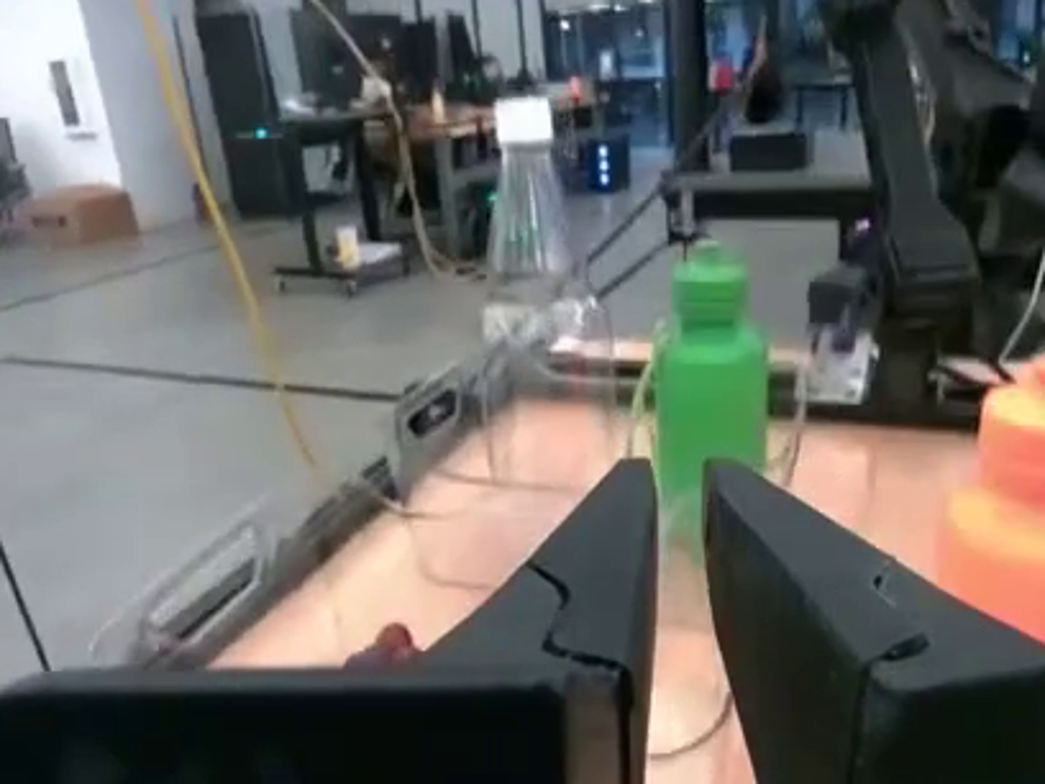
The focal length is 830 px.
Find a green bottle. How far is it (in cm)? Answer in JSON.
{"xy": [710, 372], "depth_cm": 49.9}
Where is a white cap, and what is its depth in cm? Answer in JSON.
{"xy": [523, 114], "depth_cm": 45.2}
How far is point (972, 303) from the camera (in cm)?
67.7
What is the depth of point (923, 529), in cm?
55.0
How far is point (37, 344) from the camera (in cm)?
400.6
